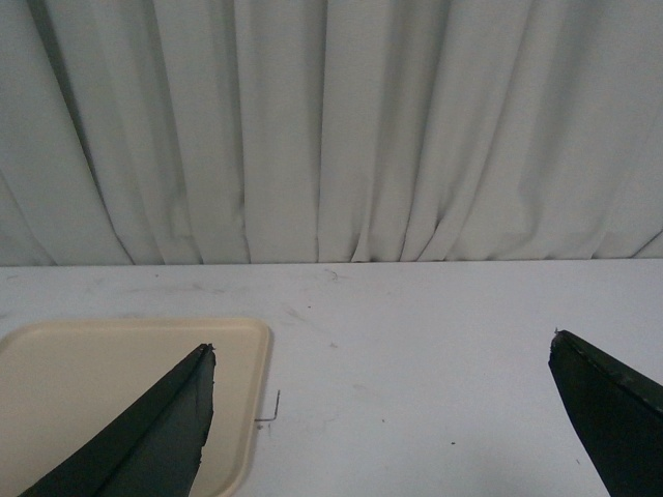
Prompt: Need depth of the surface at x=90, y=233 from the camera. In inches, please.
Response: 22.9 inches

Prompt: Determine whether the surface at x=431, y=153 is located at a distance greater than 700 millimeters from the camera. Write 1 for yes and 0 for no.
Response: 0

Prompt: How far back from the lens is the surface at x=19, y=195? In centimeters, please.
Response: 52.8 centimeters

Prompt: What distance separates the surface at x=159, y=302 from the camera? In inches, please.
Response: 21.4 inches

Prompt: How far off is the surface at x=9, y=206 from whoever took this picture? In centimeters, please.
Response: 55.0 centimeters

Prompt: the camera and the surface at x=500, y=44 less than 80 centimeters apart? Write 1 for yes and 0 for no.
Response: 1

